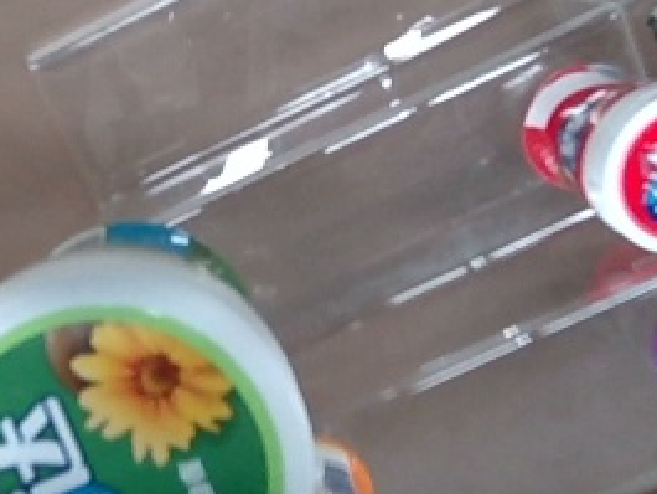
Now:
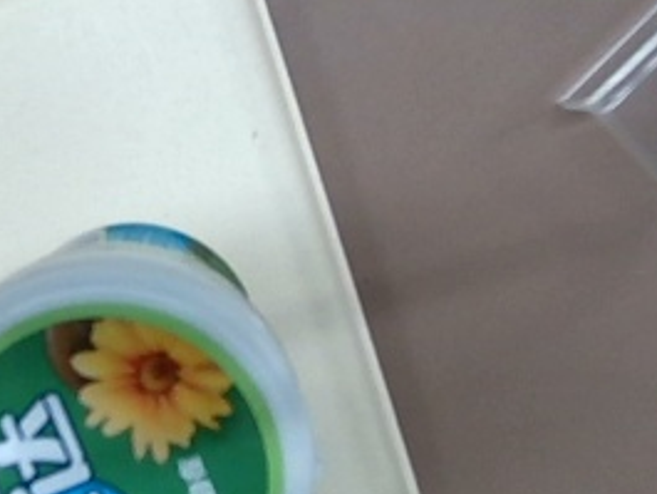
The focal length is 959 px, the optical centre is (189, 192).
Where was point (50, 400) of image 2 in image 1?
moved
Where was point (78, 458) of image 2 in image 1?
moved
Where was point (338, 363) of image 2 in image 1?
out of view
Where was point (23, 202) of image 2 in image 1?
out of view
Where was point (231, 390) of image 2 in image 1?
moved
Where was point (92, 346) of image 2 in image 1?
moved
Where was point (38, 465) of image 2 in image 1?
moved
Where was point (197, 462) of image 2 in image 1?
moved
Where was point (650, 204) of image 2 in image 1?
[77, 151]
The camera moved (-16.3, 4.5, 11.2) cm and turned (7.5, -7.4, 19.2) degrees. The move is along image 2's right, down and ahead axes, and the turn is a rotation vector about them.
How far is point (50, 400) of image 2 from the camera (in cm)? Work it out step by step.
Same point in image 1: it moved, so can't triangulate
Depth by eye ≈ 12.0 cm
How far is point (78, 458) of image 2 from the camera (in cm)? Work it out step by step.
Same point in image 1: it moved, so can't triangulate
Depth by eye ≈ 12.1 cm
